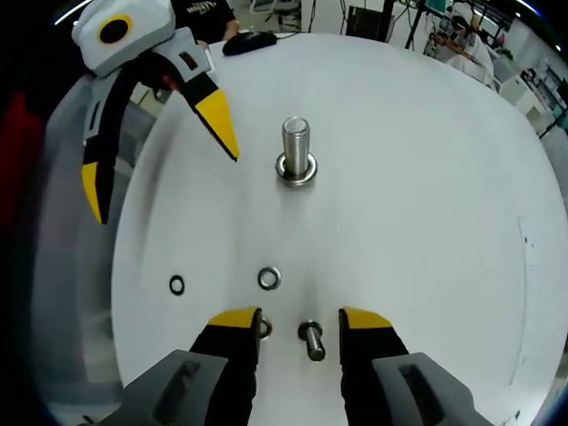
[request] Tell me how far into the scene the white table at (410, 180) sits, measured from the camera. Tell me briefly.
[reply] I'd estimate 182 millimeters.
[request] Compute the depth of the large bolt at (296, 145) in camera coordinates. Tell me briefly.
[reply] It's about 137 millimeters away.
[request] How far away from the viewer does point (278, 84) sit? Tell me briefly.
[reply] Approximately 246 millimeters.
[request] Which is closer to where the photo was taken from, point (286, 330) or point (289, 175)? Tell me briefly.
[reply] Point (286, 330), it seems.
[request] Depth reading at point (409, 202)? Tell me briefly.
[reply] It's about 174 millimeters away.
[request] I'd like to know which is nearer the camera: point (134, 230) or point (157, 152). Tell me briefly.
[reply] Point (134, 230) is closer.
[request] Checking: how far is point (440, 112) from my camera right now? Tell me briefly.
[reply] Approximately 222 millimeters.
